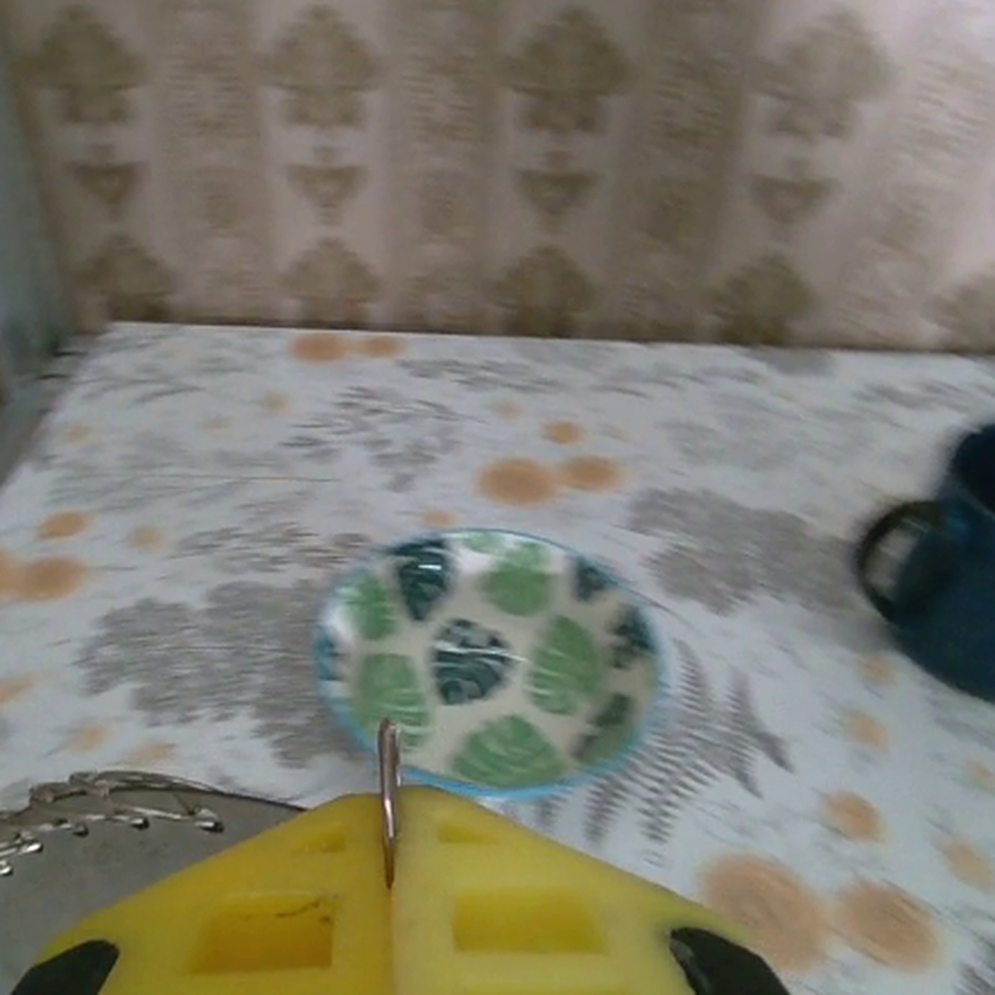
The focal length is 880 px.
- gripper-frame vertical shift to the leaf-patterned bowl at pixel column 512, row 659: 141 millimeters down
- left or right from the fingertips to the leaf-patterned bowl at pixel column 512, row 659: right
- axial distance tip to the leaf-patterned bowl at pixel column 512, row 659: 231 millimeters
